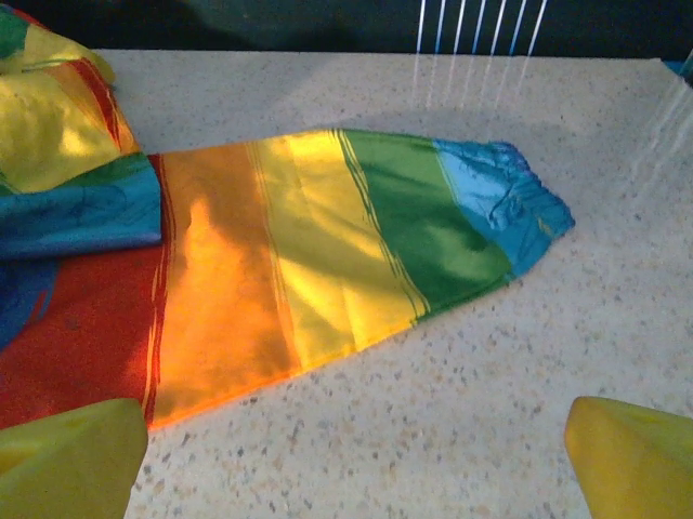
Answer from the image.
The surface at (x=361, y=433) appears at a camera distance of 159 millimeters.
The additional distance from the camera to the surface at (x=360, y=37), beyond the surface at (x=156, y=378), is 245 millimeters.
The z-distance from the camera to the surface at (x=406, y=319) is 186 millimeters.
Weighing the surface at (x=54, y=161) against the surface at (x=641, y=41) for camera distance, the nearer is the surface at (x=54, y=161).
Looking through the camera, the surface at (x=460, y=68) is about 377 millimeters away.
